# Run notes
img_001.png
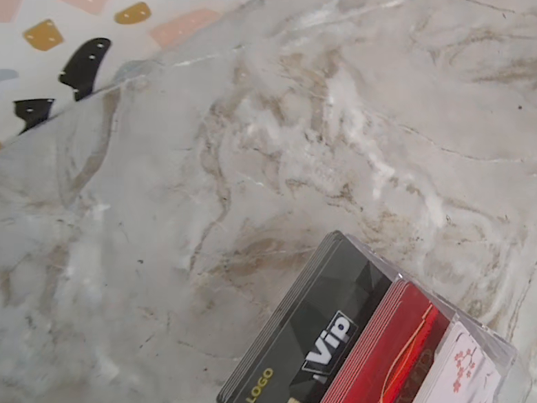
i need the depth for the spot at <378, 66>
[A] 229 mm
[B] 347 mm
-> [B] 347 mm
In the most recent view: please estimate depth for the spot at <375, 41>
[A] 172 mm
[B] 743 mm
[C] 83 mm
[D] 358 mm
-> [D] 358 mm
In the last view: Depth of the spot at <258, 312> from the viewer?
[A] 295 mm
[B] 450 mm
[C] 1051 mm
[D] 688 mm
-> [A] 295 mm
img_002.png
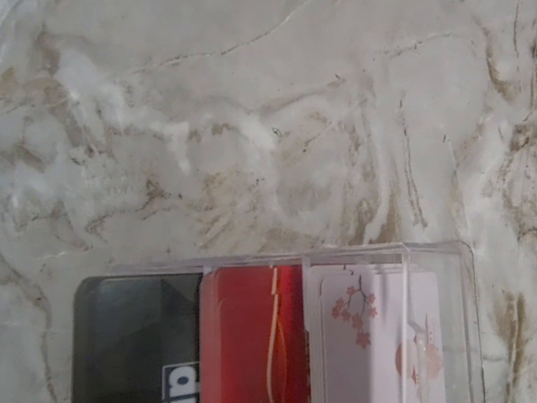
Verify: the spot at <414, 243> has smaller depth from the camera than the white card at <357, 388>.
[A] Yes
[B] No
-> [B] No
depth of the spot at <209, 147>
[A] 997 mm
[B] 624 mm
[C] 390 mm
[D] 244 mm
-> [D] 244 mm
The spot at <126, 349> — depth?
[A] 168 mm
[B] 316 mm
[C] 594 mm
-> [A] 168 mm
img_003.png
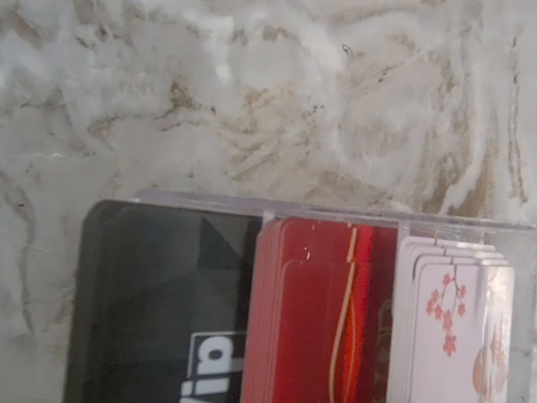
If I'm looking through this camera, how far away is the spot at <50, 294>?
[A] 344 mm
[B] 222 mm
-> [B] 222 mm
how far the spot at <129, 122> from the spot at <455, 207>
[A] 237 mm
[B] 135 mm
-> [B] 135 mm
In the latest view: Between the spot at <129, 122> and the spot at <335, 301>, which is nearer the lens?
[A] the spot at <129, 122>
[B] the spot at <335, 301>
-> [B] the spot at <335, 301>
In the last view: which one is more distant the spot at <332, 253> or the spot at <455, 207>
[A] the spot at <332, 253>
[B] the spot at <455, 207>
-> [B] the spot at <455, 207>
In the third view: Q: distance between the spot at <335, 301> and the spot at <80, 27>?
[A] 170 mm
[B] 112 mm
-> [A] 170 mm
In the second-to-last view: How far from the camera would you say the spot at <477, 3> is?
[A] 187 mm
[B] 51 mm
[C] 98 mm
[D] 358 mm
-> [A] 187 mm
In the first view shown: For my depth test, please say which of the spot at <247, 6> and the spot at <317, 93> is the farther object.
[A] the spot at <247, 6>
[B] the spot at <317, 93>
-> [A] the spot at <247, 6>
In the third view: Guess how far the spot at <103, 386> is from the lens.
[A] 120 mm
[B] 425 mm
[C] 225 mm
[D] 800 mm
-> [A] 120 mm
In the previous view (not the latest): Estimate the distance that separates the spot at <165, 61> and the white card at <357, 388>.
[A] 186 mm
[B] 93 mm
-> [A] 186 mm
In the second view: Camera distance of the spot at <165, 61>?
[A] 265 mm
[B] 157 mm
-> [A] 265 mm
